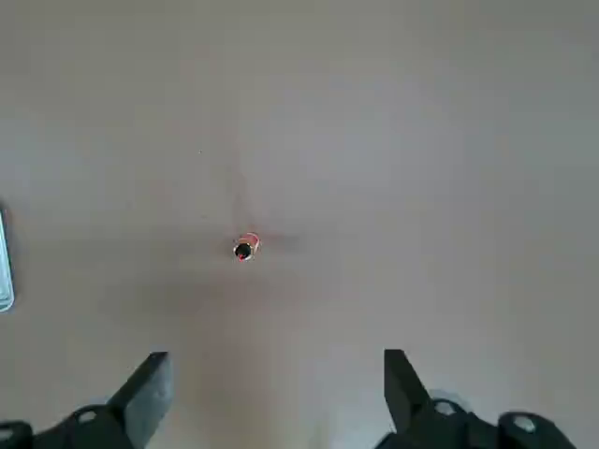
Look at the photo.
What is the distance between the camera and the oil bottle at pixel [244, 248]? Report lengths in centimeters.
Roughly 56.3 cm from the viewpoint.
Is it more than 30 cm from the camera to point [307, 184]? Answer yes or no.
Yes.
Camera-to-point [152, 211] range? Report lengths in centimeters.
About 63.5 cm.
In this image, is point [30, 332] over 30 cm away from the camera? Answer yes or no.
Yes.
